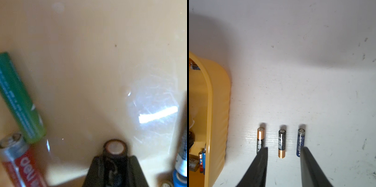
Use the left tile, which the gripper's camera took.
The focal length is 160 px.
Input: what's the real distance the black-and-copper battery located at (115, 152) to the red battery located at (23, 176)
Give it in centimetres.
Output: Roughly 4.9cm
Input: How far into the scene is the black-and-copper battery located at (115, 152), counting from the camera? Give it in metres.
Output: Roughly 0.086m
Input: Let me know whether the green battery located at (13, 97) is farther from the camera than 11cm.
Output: No
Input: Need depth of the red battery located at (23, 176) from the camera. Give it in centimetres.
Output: Roughly 9.3cm
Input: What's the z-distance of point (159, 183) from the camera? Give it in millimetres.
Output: Roughly 108mm
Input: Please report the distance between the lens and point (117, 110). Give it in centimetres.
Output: Roughly 9.1cm
